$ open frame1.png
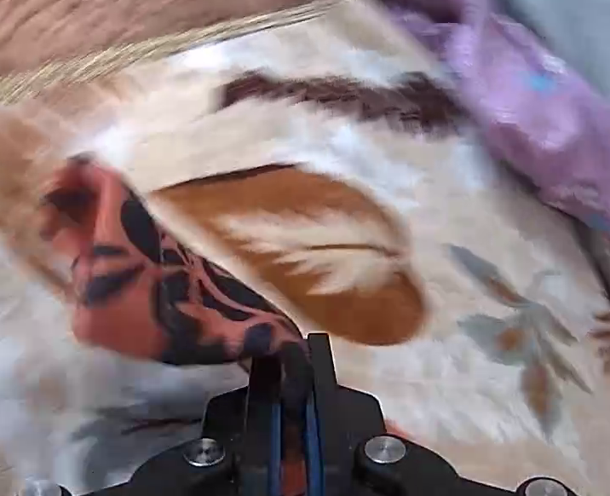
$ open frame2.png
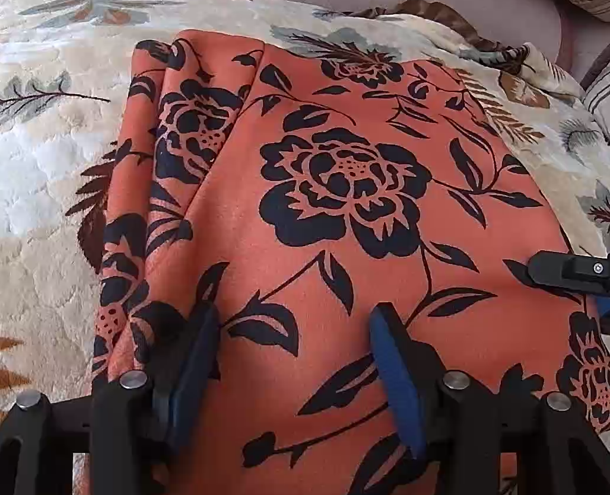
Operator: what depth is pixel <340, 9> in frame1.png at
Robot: approx. 38.5 centimeters
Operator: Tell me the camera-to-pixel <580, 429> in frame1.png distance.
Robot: approx. 34.7 centimeters
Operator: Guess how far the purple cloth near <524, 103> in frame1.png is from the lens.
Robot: approx. 34.3 centimeters
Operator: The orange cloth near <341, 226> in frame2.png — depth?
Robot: approx. 13.6 centimeters
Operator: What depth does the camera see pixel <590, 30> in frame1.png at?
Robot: approx. 38.2 centimeters
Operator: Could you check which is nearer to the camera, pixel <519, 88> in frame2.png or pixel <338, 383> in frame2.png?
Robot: pixel <338, 383> in frame2.png
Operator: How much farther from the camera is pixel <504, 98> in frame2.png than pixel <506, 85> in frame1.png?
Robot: 6.6 centimeters
